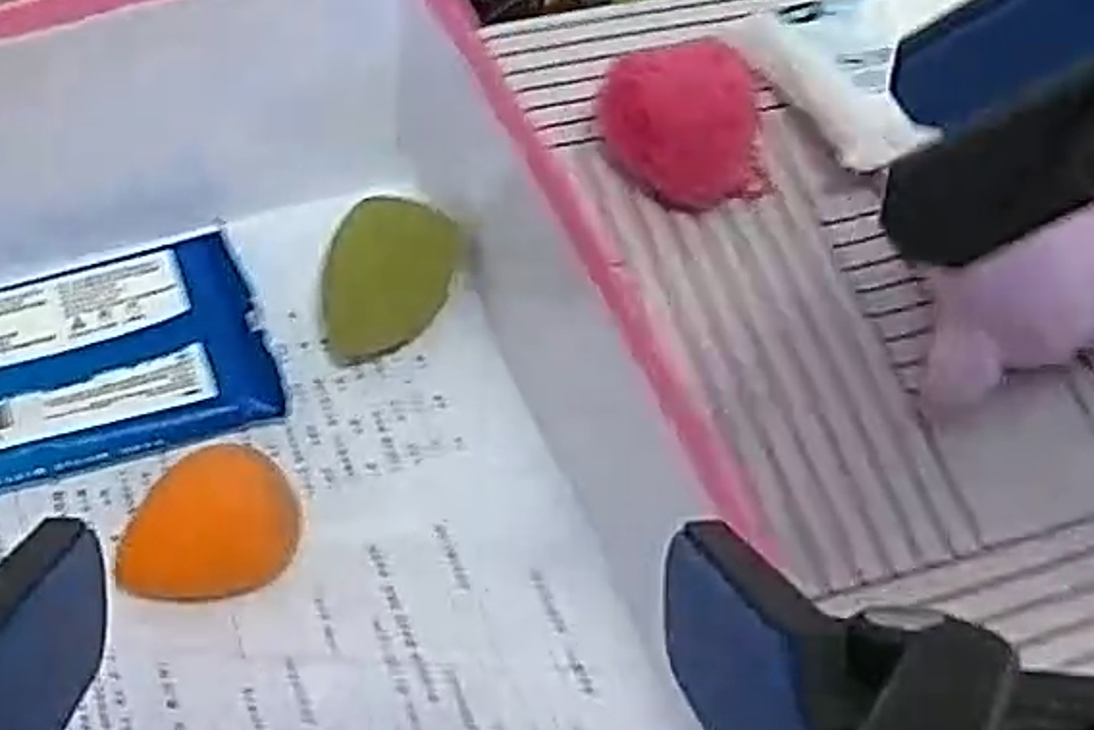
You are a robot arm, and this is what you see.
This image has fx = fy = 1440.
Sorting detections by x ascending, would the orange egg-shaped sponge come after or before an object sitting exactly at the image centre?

before

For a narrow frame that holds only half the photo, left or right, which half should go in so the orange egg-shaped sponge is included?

left

